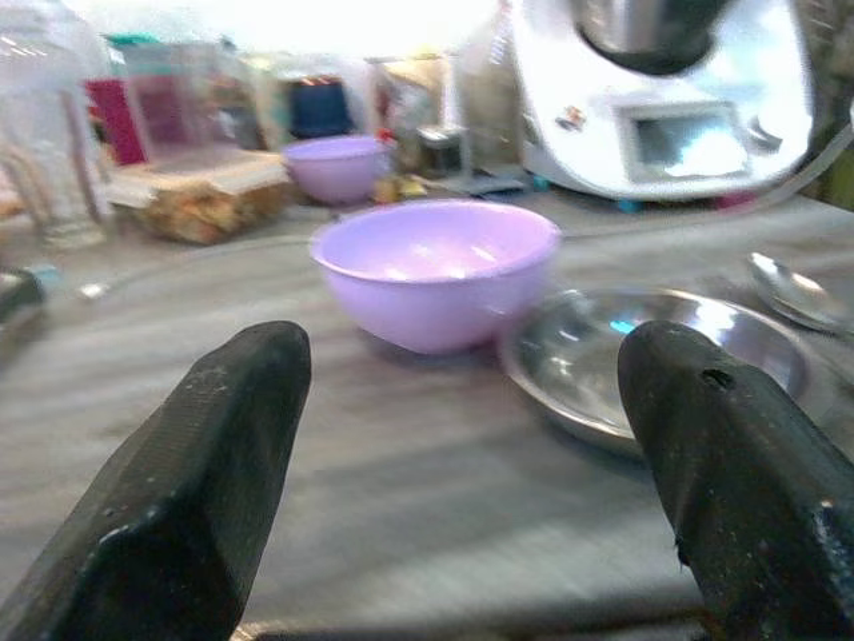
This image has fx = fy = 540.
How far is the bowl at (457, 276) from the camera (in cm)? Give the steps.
Physical size ≈ 12.3 cm
Endpoints: (324, 276), (547, 276)
Size in pixels = 547 - 324 = 223 px
Distance = focal length × physical size / size in pixels = 540 × 12.3 / 223 = 29.8 cm
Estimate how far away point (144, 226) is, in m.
0.57
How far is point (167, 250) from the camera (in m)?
0.52
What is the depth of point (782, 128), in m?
0.55
